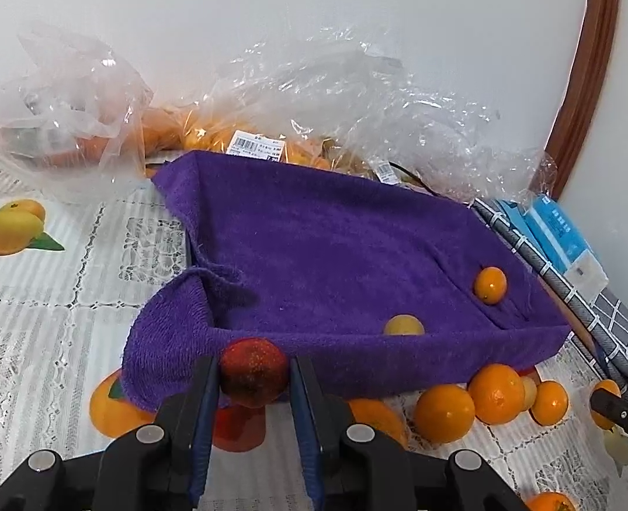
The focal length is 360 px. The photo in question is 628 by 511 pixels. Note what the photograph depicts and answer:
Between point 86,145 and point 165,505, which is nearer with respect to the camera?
point 165,505

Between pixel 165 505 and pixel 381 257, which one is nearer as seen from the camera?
pixel 165 505

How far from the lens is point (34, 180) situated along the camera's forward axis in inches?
9.00

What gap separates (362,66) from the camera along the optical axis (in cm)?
44.3

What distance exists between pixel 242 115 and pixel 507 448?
406 mm

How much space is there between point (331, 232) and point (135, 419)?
0.729 feet

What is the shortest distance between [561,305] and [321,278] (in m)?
0.288

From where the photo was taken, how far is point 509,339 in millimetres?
215

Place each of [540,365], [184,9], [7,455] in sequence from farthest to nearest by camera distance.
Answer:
[184,9] → [540,365] → [7,455]

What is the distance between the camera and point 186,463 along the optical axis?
63mm

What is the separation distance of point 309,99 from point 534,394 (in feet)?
1.293

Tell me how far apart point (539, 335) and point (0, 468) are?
0.340 meters

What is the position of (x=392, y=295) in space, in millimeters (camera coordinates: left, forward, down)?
(-60, 266, 29)

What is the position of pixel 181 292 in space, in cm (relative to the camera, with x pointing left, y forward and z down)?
(5.9, 15.3, 1.6)

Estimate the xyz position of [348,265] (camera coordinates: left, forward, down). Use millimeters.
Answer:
(-27, 276, 7)

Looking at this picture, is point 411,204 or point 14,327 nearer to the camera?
point 14,327

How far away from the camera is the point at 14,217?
19.2 cm

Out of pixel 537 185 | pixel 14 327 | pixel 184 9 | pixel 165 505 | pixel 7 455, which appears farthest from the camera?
pixel 537 185

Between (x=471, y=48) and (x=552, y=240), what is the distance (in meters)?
0.324

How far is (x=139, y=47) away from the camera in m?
0.347

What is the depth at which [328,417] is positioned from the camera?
82mm

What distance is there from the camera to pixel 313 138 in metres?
0.411

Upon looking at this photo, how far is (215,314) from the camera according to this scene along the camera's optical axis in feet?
0.595
